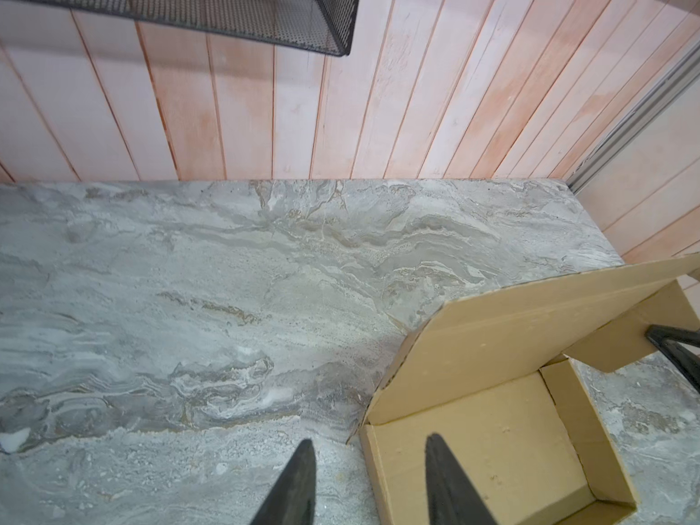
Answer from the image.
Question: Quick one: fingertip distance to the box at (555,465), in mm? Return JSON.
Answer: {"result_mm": 414}

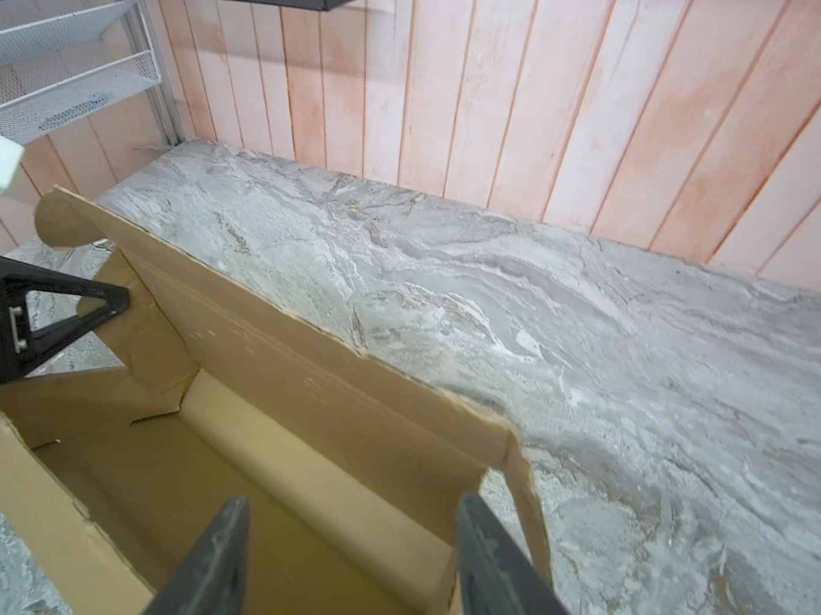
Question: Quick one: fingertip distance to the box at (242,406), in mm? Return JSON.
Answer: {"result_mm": 298}

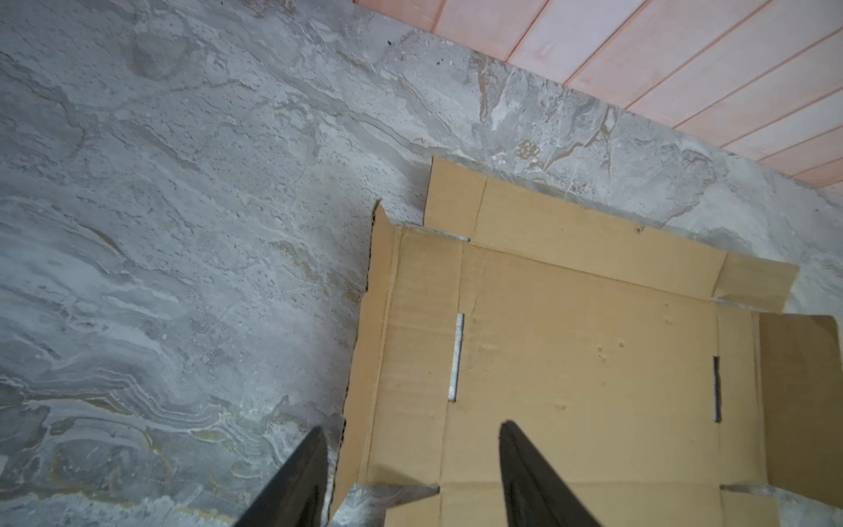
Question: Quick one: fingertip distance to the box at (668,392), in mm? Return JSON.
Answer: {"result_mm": 296}

